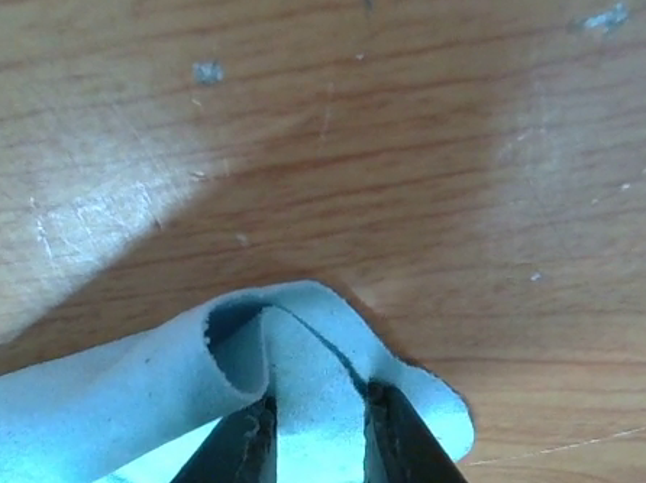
Query: The cloth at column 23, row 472 right of the gripper?
Result: No
Query: Is the cloth higher or lower than the gripper's aim point in the wrist camera, and by what distance?
Result: 0.5 centimetres down
